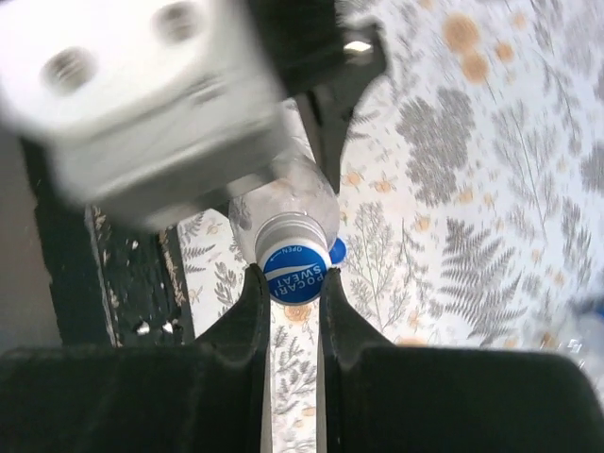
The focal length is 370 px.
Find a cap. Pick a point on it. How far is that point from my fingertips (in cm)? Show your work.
Where the fingertips would meet: pixel (298, 278), depth ~ 14.9 cm
Cap: pixel (294, 261), depth ~ 13.9 cm
Ahead = object depth - fingertip depth = 13.9 - 14.9 = -1.0 cm
Right of the fingertips ~ -0.1 cm
Down from the fingertips ~ -0.7 cm
Distance = sqrt(ahead**2 + right**2 + down**2) = sqrt((-1.0)**2 + (-0.1)**2 + (-0.7)**2) = 1.2 cm
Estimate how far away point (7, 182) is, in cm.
38.1
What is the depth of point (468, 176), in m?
0.416
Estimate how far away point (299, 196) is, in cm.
17.3
